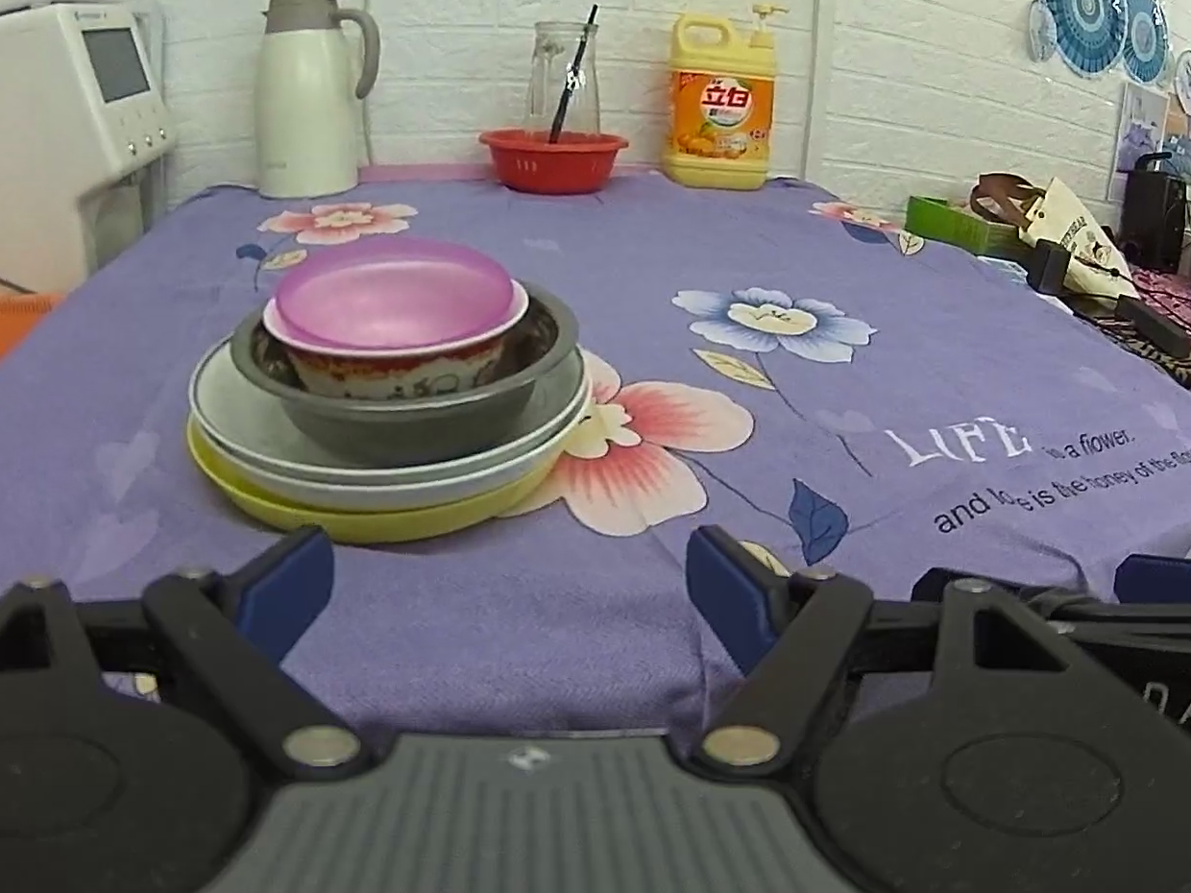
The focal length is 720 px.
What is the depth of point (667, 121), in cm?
98.1
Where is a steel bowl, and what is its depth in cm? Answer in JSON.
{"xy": [414, 429], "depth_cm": 24.8}
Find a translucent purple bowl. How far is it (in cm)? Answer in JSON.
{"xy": [366, 295], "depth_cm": 30.7}
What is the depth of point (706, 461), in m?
0.315
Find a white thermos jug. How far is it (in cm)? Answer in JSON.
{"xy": [307, 95], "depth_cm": 76.7}
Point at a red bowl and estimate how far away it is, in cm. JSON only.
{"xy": [579, 165], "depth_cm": 80.8}
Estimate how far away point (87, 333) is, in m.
0.423
